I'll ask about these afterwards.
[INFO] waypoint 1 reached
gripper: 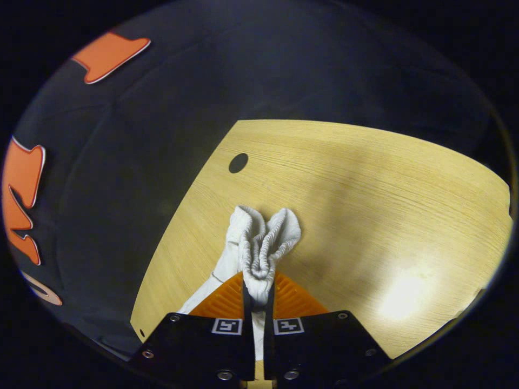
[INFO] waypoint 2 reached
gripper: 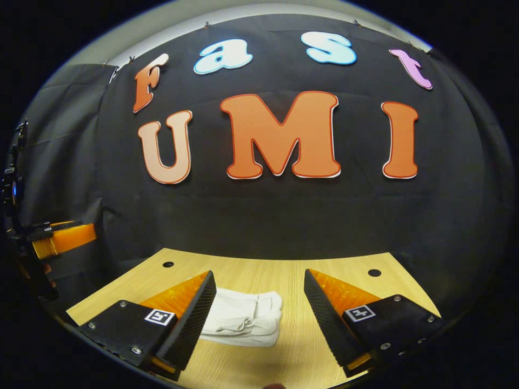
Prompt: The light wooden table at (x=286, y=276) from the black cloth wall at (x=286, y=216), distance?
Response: ~9.8 in

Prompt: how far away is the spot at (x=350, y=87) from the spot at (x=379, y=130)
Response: ~7.3 in

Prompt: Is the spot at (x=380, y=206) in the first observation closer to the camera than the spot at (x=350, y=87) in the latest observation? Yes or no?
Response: Yes

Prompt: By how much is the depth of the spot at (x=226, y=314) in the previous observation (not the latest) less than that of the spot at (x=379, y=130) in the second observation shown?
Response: 14.0 in

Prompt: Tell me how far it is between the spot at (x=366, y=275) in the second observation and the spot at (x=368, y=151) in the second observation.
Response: ~18.8 in

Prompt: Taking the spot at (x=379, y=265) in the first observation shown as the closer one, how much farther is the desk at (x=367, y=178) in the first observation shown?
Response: ~2.5 in

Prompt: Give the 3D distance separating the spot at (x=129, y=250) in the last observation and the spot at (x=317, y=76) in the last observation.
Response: ~47.8 in

